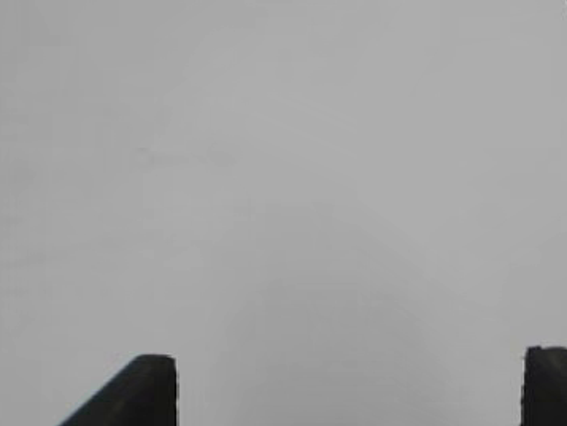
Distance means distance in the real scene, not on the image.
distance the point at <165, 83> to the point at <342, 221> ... 16.4 cm.
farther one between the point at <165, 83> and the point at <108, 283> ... The point at <165, 83>.
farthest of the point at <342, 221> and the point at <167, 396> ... The point at <342, 221>.
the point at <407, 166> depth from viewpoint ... 46.8 cm.
